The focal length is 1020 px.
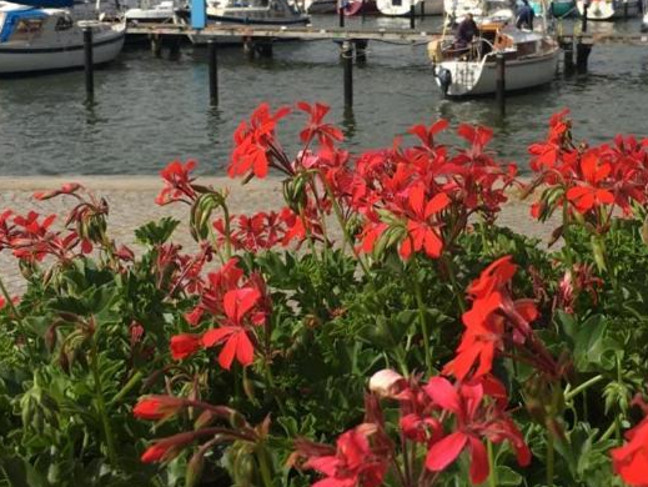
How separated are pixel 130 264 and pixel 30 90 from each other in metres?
29.0

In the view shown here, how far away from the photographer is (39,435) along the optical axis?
7.92ft

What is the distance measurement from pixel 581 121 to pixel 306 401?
2232 cm

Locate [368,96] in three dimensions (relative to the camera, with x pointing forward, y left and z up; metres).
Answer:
(29.43, -1.30, 4.27)

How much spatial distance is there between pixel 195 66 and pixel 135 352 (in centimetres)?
3570

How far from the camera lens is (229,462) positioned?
214 cm

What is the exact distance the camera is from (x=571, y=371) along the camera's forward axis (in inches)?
89.0

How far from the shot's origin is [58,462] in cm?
236

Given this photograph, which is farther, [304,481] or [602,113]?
[602,113]

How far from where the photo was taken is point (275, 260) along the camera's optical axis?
3.39 m

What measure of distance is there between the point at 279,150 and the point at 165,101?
87.9ft

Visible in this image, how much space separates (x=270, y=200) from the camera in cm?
895

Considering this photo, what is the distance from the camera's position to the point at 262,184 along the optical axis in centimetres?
951

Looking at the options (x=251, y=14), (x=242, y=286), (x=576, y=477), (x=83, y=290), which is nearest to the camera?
(x=576, y=477)

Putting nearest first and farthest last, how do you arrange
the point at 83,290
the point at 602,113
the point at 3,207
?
the point at 83,290, the point at 3,207, the point at 602,113

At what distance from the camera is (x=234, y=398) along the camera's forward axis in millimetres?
2858

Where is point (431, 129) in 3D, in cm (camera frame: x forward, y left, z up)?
(304, -32, 34)

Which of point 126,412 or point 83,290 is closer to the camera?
point 126,412

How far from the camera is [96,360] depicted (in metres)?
2.56

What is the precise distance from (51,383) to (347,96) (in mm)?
23602

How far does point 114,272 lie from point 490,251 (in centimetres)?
123

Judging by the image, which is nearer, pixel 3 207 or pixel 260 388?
pixel 260 388

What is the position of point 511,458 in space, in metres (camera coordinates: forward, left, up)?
(2.27, -0.42, -0.48)
